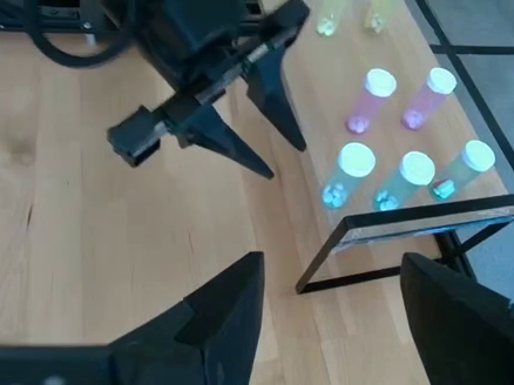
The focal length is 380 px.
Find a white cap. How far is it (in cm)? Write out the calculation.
Location: (357, 160)
Endpoints: (340, 151), (372, 168)
Size in pixels = sqrt((372 - 340)**2 + (168 - 151)**2) = 36 px
Real size ~ 2.7 cm
Distance from the camera = focal length * real size / size in pixels = 380 * 2.7 / 36 = 28.5 cm
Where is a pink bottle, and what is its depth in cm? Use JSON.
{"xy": [380, 83], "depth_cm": 32.4}
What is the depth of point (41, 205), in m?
0.420
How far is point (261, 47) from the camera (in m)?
0.299
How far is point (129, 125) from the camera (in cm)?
25.8
